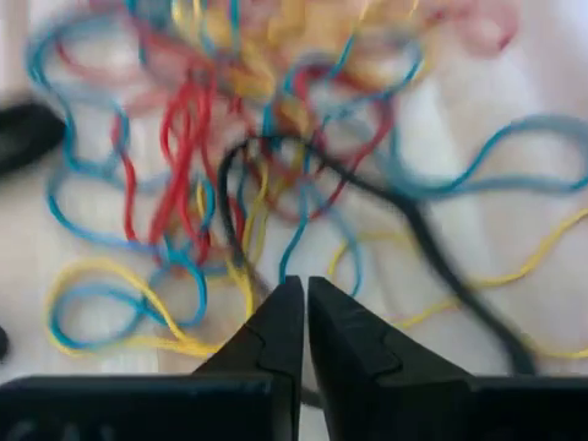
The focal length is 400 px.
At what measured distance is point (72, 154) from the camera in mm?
162

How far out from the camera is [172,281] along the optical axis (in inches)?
5.91

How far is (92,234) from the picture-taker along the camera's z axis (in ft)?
0.502

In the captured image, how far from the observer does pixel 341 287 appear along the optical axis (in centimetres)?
15.4

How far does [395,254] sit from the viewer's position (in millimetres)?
159

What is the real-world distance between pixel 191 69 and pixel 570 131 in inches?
6.63

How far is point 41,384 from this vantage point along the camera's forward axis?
0.108 ft

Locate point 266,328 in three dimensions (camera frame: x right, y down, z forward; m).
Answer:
(-0.005, 0.020, 0.073)

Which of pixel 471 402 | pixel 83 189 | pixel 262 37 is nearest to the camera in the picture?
pixel 471 402

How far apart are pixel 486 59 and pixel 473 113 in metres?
0.030

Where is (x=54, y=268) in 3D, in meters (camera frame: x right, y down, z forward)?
(-0.094, 0.019, 0.149)

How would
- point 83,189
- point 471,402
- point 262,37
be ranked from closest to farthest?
point 471,402, point 83,189, point 262,37

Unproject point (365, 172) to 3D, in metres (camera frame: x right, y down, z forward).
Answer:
(0.029, -0.020, 0.167)

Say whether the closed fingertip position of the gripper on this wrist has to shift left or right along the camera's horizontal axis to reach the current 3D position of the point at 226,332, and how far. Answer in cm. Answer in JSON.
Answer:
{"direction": "left", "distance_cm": 2.9}

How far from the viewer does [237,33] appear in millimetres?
181

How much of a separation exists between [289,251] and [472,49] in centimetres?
12.8

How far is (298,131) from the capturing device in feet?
0.546

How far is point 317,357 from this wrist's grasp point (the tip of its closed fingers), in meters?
0.023

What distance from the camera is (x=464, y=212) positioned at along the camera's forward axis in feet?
0.544

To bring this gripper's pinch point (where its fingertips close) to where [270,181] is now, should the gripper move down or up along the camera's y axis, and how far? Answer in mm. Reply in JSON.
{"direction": "up", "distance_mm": 36}

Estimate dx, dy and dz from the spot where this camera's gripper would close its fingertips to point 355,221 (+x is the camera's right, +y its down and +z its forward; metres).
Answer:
(0.021, -0.020, 0.052)

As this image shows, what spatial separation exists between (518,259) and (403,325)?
0.054 m

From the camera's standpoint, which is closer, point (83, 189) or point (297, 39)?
point (83, 189)

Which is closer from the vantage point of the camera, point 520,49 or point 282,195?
point 282,195

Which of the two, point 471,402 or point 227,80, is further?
point 227,80

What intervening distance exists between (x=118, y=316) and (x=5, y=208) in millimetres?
67

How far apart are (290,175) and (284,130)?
20mm
